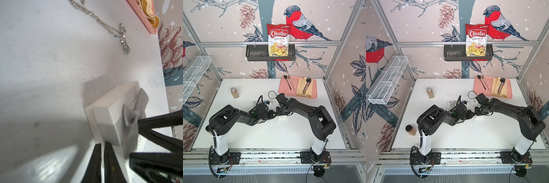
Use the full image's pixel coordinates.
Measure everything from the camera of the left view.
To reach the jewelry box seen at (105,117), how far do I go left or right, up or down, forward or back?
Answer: 0.2 cm right, 2.9 cm up, 0.5 cm forward.
